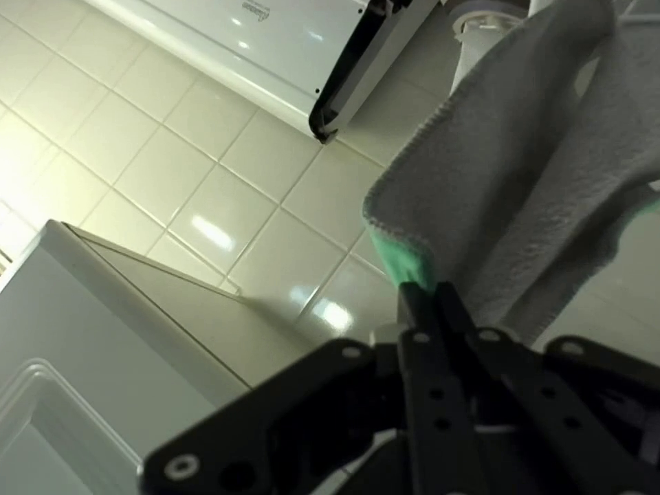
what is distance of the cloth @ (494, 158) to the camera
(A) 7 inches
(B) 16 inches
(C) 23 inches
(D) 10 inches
A
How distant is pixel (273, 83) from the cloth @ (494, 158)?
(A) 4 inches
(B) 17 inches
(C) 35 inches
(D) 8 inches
B
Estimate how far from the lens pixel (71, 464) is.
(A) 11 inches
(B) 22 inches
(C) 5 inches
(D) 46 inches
A
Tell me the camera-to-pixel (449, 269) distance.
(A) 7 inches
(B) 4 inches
A
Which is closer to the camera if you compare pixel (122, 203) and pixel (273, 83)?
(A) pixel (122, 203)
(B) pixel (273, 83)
B
